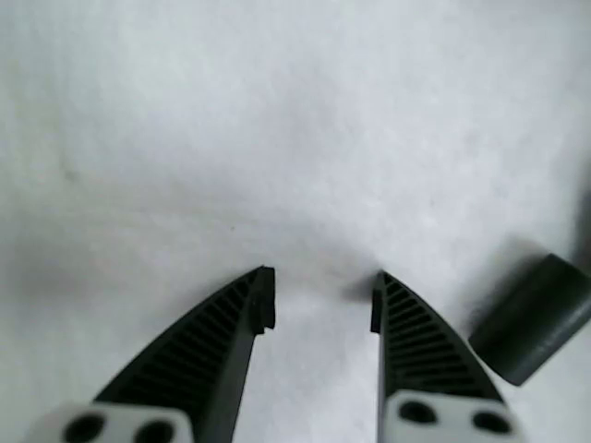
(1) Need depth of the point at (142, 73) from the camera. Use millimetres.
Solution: ~102 mm.
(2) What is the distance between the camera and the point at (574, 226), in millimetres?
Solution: ~110 mm.
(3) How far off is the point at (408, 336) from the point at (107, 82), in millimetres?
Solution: ~94 mm.
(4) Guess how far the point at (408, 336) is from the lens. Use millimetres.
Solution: ~95 mm.
